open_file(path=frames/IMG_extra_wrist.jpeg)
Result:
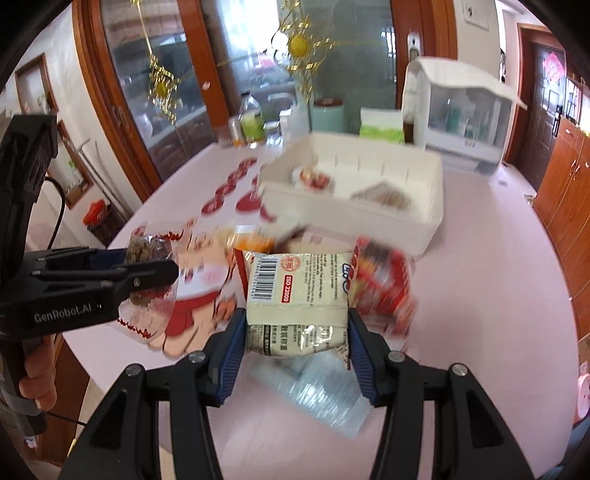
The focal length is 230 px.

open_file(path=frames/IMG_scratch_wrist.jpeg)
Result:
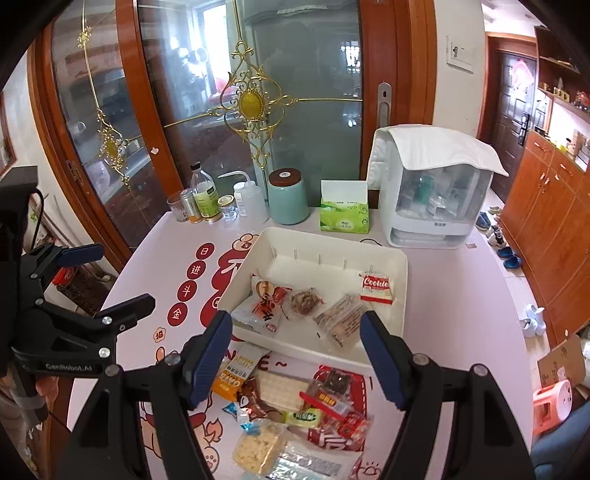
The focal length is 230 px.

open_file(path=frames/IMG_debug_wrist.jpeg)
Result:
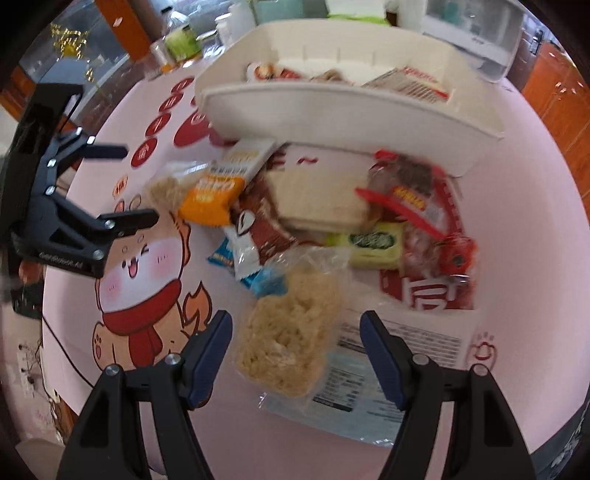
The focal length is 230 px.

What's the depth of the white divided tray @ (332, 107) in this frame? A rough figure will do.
Seen from the camera, the white divided tray @ (332, 107) lies at a depth of 16 cm.

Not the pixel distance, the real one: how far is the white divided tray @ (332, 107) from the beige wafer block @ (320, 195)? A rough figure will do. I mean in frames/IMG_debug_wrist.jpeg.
The 3D distance between the white divided tray @ (332, 107) and the beige wafer block @ (320, 195) comes to 8 cm.

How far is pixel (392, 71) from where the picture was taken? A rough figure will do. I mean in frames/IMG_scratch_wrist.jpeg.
Measured from the camera, pixel (392, 71) is 36 cm away.

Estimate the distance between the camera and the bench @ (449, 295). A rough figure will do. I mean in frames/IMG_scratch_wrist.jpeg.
From where the picture was taken, the bench @ (449, 295) is about 41 cm away.

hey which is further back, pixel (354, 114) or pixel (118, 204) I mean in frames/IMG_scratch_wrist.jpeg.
Between pixel (354, 114) and pixel (118, 204), the more distant from the lens is pixel (118, 204).

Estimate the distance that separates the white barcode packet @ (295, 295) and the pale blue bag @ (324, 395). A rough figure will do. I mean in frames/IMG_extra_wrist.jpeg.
The real-world distance between the white barcode packet @ (295, 295) and the pale blue bag @ (324, 395) is approximately 15 cm.

